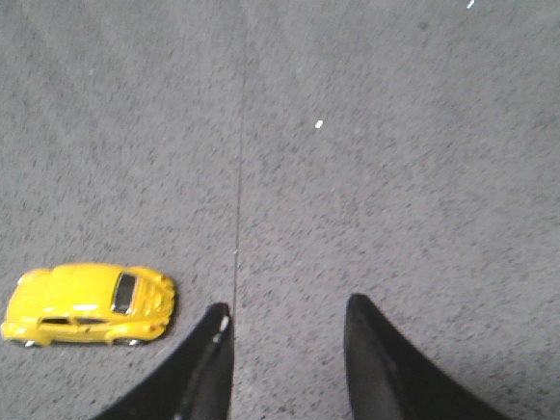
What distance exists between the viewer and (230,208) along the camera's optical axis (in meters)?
0.349

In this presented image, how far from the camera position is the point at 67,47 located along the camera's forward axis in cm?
50.0

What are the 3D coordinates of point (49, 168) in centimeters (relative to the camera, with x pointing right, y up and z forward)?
(-19.2, 3.5, 40.2)

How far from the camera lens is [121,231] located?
1.155 feet

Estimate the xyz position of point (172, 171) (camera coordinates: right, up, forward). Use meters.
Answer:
(-0.086, 0.030, 0.378)

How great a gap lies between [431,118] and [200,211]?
0.629 ft

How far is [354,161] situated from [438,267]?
0.103 metres

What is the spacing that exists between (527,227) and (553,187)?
0.127ft

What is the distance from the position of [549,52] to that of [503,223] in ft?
0.590

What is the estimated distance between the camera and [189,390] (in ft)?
0.250

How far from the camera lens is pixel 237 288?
31.1cm

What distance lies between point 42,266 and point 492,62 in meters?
0.386

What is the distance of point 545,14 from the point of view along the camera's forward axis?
0.419m

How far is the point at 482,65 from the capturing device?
1.293 ft

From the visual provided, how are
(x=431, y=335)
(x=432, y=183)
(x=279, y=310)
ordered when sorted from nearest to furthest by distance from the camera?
(x=431, y=335), (x=279, y=310), (x=432, y=183)

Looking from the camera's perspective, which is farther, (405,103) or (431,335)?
(405,103)

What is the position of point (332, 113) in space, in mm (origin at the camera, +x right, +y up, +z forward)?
(43, 80, 389)

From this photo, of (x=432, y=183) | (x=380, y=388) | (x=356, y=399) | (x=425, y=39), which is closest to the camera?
(x=380, y=388)

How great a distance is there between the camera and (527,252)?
294 millimetres

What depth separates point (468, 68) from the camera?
394 millimetres

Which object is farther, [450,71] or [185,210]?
[450,71]

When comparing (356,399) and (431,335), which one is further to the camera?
(431,335)

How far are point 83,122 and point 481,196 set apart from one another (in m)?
0.336
